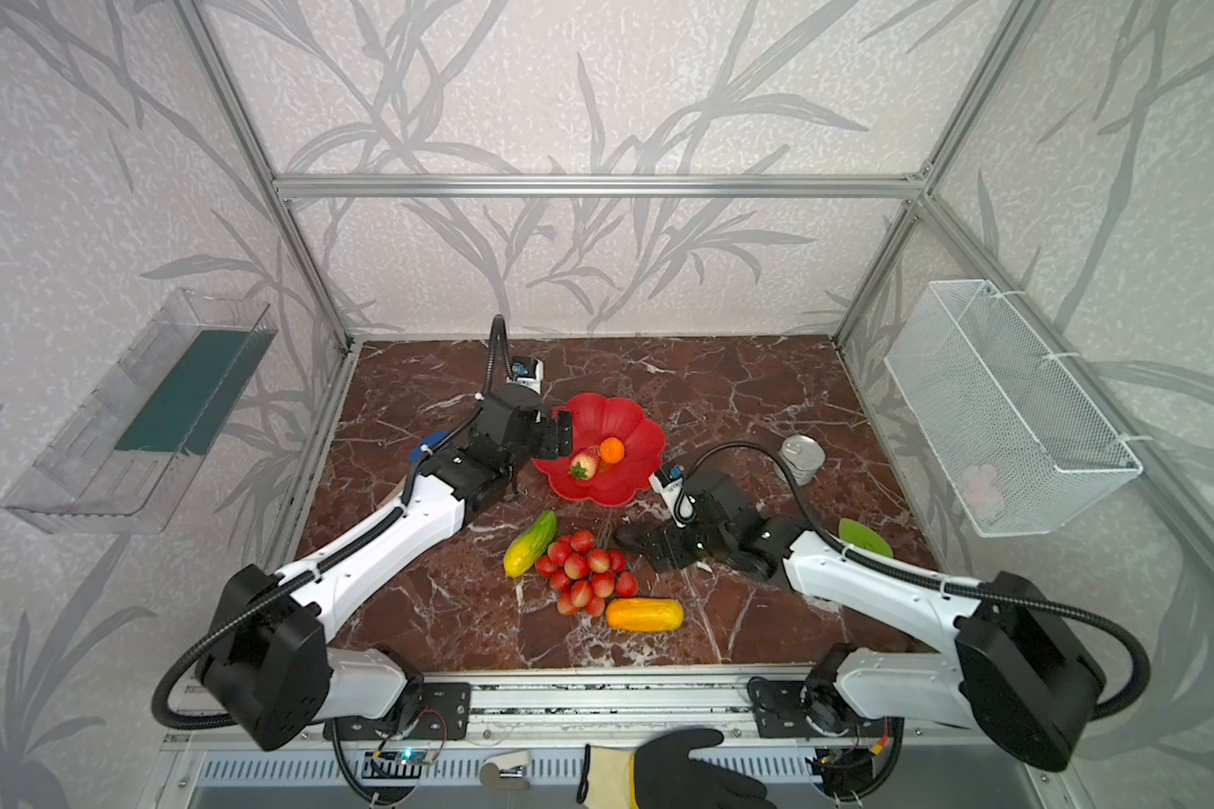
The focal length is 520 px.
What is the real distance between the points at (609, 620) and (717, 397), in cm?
53.3
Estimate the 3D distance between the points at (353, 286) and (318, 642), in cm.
89.5
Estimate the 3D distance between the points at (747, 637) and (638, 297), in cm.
71.6
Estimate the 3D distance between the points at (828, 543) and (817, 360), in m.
0.721
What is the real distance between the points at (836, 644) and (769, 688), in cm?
13.5
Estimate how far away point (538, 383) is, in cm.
73.8
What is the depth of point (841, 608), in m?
0.854
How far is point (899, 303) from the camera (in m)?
1.092
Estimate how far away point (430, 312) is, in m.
1.222
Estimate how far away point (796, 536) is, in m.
0.612
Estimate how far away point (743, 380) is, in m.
1.167
